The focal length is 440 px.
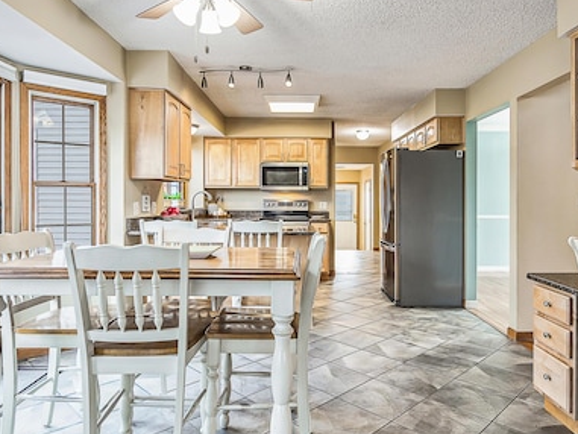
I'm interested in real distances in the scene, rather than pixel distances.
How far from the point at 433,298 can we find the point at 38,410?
3789 mm

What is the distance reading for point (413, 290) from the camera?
15.9 ft

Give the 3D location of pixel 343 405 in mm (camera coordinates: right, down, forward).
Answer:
(313, 1063, 2504)

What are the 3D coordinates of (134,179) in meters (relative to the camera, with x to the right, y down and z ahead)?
(-1.35, -0.33, 3.92)

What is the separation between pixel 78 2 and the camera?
2.85m

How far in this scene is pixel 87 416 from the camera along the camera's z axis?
1632 millimetres

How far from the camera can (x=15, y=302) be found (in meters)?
2.21

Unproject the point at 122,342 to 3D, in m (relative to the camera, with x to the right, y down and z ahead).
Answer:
(-0.61, 0.45, 1.64)

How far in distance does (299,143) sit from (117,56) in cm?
324

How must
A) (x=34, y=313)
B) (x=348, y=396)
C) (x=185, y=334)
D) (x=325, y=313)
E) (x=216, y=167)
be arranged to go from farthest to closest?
(x=216, y=167) → (x=325, y=313) → (x=348, y=396) → (x=34, y=313) → (x=185, y=334)

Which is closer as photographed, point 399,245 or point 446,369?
point 446,369

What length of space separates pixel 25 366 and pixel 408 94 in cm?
456

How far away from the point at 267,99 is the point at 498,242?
4846 millimetres

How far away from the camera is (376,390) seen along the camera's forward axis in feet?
8.85

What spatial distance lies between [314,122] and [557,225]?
371 centimetres

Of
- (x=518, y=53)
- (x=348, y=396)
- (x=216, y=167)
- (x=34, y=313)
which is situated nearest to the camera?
(x=34, y=313)

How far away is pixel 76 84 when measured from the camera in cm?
352

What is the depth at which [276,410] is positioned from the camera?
1735 mm

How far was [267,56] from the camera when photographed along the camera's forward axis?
153 inches

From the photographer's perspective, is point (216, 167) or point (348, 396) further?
point (216, 167)

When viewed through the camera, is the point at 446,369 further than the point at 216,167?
No

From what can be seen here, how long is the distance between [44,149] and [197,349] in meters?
2.50

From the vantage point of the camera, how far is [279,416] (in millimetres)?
1719
